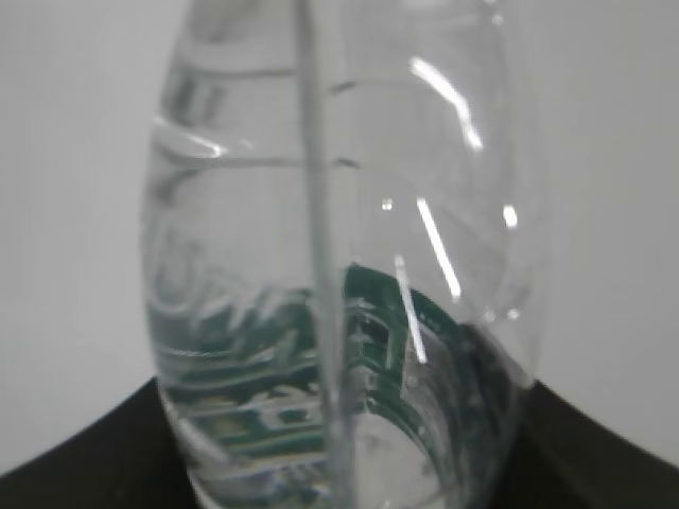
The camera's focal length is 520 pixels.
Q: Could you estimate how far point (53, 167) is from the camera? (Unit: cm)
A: Depth: 32.8 cm.
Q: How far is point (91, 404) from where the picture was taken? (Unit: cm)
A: About 35.6 cm from the camera.
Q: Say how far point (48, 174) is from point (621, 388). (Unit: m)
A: It's about 0.359 m.
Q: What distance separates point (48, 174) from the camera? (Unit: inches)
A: The depth is 12.7 in.
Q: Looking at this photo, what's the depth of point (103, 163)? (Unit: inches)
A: Estimated at 14.2 in.
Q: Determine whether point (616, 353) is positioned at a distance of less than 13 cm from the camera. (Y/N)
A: N
